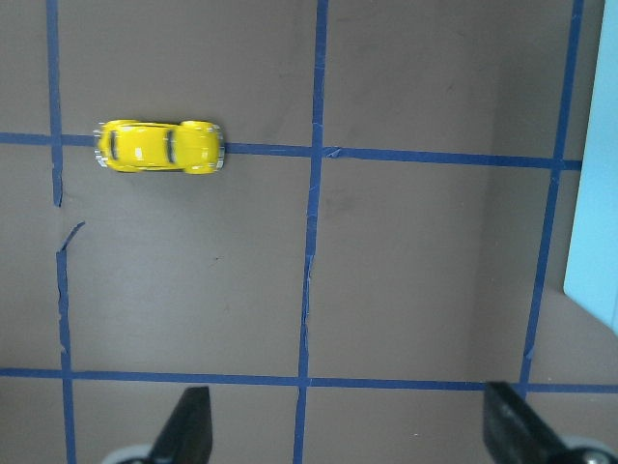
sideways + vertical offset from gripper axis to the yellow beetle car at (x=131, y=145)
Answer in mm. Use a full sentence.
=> Aligning the claw with the yellow beetle car at (x=131, y=145) in the gripper frame takes 172 mm to the left and 107 mm up.
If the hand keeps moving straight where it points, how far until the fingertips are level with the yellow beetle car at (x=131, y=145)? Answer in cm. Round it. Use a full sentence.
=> The remaining forward travel before the fingers are even with the yellow beetle car at (x=131, y=145) is 25 cm.
